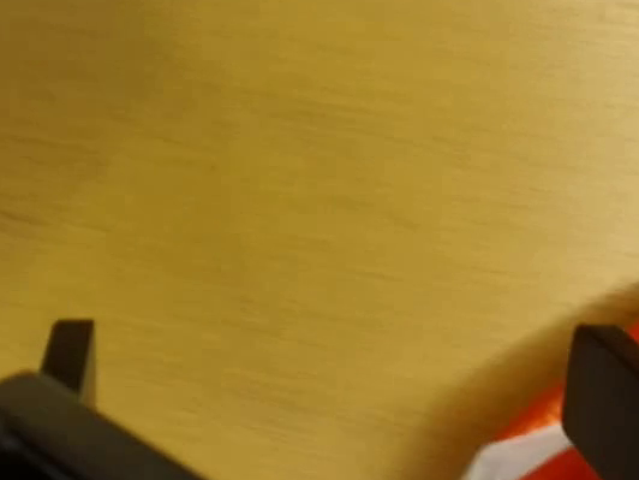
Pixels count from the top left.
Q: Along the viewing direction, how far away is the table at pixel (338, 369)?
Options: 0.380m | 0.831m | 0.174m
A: 0.380m
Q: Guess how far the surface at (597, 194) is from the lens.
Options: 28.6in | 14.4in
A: 14.4in
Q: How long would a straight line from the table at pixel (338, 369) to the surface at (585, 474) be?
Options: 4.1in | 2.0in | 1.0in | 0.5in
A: 4.1in
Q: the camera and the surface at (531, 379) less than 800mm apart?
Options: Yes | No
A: Yes
